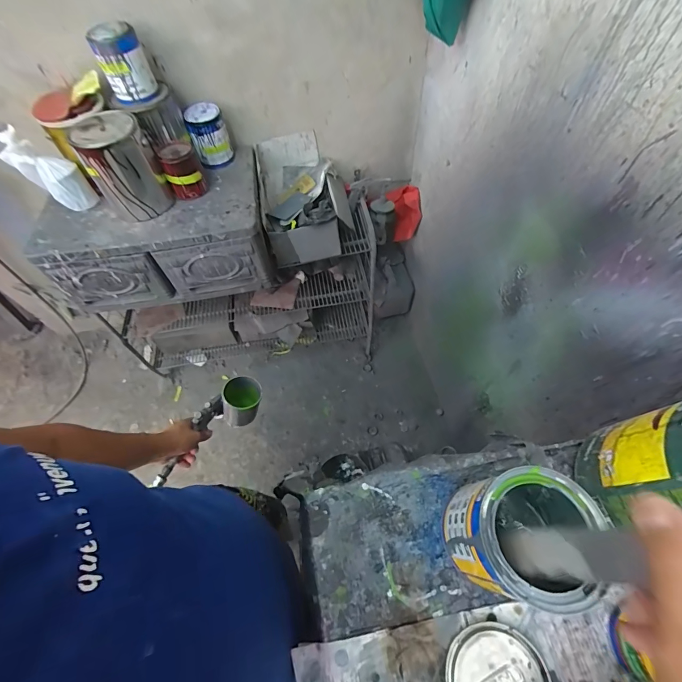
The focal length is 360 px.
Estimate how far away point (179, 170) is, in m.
0.933
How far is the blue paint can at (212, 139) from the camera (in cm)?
104.3
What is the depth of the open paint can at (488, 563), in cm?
34.8
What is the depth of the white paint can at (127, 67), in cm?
82.8
